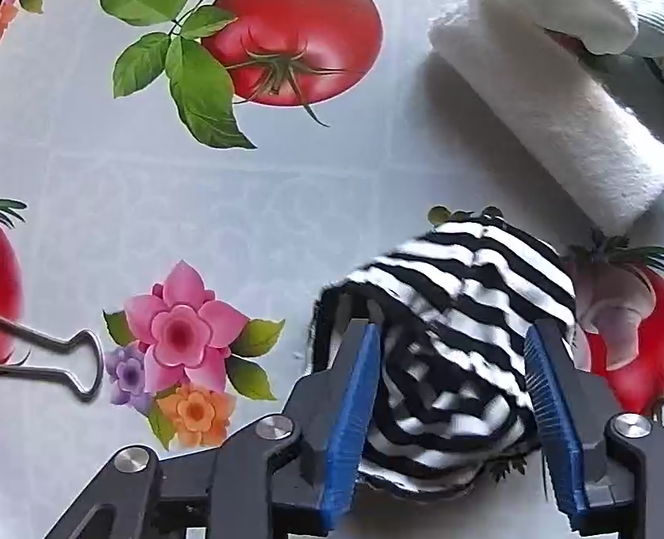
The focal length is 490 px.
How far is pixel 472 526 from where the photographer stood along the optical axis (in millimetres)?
142

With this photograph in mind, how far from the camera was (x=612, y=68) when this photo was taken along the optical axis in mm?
172

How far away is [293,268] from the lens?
153mm

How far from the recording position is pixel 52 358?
145 mm

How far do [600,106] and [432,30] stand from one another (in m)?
0.064

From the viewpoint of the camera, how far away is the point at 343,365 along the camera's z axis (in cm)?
9.9

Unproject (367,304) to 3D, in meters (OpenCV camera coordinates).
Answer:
(0.009, 0.009, 0.124)

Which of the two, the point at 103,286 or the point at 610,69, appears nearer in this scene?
the point at 103,286

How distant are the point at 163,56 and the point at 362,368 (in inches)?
5.34

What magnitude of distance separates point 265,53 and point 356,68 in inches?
1.35

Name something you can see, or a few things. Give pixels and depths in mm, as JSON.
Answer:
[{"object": "striped sock", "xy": [458, 303], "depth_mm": 120}, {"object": "table", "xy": [132, 194], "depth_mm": 155}, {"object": "white towel roll", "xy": [553, 106], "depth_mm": 142}]

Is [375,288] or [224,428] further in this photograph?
[224,428]

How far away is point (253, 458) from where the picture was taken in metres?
0.076

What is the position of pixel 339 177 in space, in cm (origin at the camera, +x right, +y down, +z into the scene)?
(0.2, -3.0, 15.9)

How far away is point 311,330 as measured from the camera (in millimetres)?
150

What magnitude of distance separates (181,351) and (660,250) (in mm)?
178

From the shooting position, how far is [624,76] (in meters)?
0.172

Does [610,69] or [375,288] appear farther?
[610,69]
